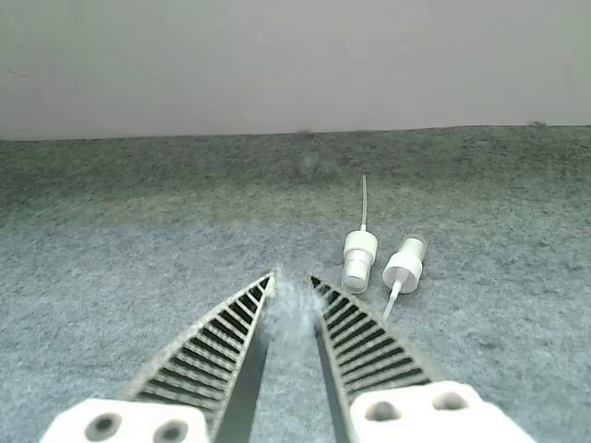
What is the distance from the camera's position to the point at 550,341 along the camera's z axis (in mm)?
240

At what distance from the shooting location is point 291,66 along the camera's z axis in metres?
0.420

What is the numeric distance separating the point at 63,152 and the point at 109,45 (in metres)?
0.127

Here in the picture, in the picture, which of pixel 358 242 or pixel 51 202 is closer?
pixel 358 242

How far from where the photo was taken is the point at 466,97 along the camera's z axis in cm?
42.8

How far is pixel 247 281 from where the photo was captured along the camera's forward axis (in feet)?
0.961

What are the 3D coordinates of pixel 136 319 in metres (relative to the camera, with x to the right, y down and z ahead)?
(-0.103, 0.064, 0.272)

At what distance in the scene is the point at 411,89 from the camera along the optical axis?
16.78 inches

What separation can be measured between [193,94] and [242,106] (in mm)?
53

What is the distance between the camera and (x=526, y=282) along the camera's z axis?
0.276 m

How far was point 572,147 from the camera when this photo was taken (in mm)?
400

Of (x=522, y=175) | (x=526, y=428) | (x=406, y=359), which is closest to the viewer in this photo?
(x=406, y=359)

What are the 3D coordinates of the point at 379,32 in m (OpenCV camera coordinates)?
(0.080, -0.178, 0.395)

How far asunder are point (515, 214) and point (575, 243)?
4.6cm

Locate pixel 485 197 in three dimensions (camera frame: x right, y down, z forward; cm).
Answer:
(15.9, -2.0, 35.1)

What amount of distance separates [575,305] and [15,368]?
1.126 ft

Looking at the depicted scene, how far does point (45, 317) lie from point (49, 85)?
29.1 cm

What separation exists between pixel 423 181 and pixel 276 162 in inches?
5.57

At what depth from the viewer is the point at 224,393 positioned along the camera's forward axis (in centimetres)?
8.7

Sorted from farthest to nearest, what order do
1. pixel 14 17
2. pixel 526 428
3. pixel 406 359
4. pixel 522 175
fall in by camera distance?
pixel 14 17
pixel 522 175
pixel 526 428
pixel 406 359

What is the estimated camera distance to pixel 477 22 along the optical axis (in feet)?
1.259

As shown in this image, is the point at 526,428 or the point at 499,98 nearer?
the point at 526,428

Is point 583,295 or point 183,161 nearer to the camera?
point 583,295
